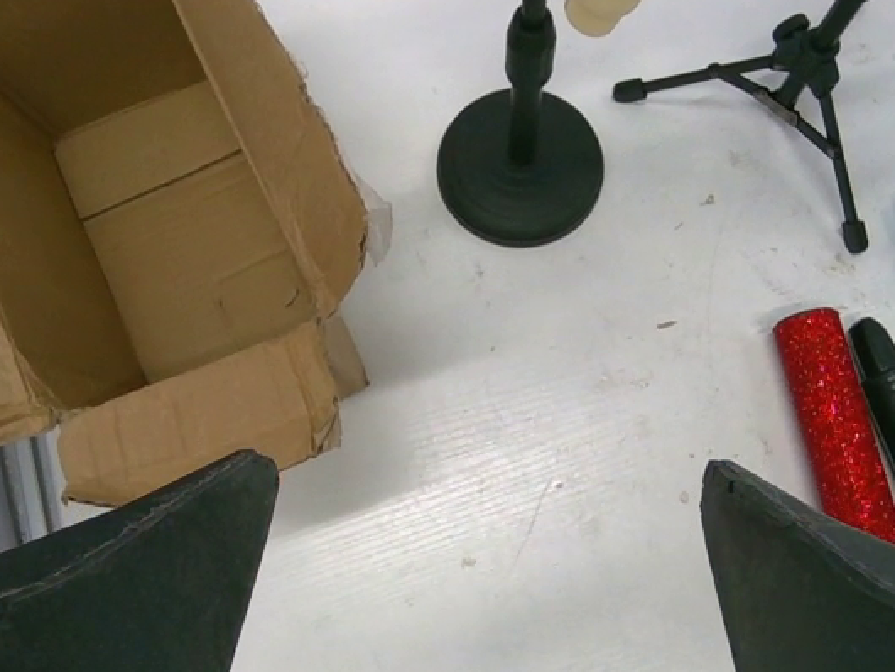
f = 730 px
measured fingertip distance to the cream microphone at <590, 9> - 23.5 centimetres
fingertip-to-tripod stand at <809, 46> distance - 40.1 centimetres
